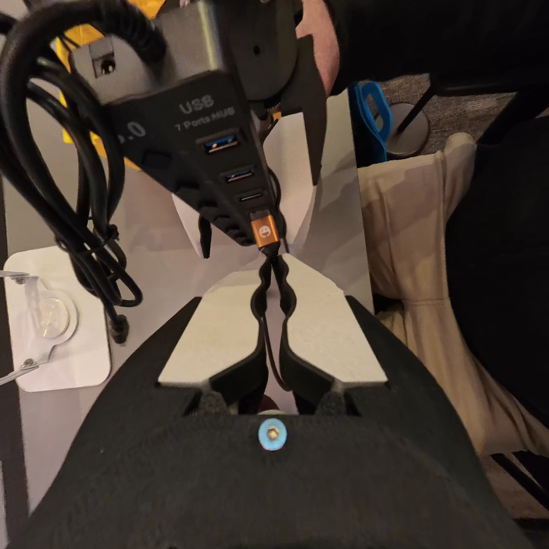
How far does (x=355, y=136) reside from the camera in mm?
818

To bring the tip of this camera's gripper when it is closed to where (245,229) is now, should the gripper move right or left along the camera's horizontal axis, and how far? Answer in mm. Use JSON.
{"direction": "left", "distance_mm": 22}

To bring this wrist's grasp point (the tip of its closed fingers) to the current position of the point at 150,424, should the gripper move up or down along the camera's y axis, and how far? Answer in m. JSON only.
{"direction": "down", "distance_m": 0.045}

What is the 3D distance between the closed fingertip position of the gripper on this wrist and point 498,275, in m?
0.25

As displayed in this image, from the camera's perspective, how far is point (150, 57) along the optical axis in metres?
0.06

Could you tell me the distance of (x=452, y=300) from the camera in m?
0.30

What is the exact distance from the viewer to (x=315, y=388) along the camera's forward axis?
0.07m

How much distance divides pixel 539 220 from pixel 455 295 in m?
0.12

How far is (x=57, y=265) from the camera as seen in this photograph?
37.0cm

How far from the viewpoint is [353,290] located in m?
0.32

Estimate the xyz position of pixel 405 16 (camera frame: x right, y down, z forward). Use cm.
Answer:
(9.7, -19.1, 17.0)

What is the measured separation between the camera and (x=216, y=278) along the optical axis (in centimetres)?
34.7

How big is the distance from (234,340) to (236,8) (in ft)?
0.52

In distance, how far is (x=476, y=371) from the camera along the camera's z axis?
29.7 cm

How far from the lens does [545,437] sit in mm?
285

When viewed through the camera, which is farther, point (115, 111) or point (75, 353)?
point (75, 353)

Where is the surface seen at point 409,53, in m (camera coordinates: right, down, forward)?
(0.114, -0.187, 0.194)

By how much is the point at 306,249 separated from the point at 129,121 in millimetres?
279

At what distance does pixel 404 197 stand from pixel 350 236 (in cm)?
10.7

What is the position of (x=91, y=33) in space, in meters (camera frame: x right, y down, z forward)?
(-0.234, -0.307, 0.294)

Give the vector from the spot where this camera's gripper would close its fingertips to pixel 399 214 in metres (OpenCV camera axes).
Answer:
(0.186, -0.080, 0.201)

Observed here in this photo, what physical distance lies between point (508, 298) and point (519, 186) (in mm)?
110

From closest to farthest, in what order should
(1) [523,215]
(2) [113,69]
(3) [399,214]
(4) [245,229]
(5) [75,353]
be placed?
(2) [113,69]
(4) [245,229]
(1) [523,215]
(3) [399,214]
(5) [75,353]

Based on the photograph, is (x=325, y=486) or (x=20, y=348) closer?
(x=325, y=486)

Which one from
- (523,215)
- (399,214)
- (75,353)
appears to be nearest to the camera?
(523,215)

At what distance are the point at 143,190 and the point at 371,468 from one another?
422 millimetres

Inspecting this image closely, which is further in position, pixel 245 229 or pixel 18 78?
pixel 245 229
